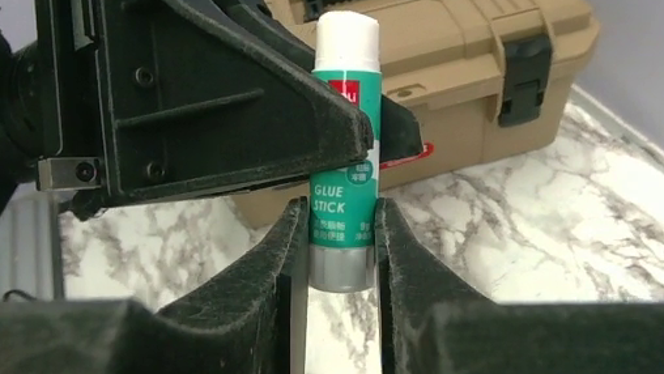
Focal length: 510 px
Which of the small green-labelled glue stick and the small white cap is closer to the fingertips of the robot arm? Format: JSON
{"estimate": "small green-labelled glue stick"}
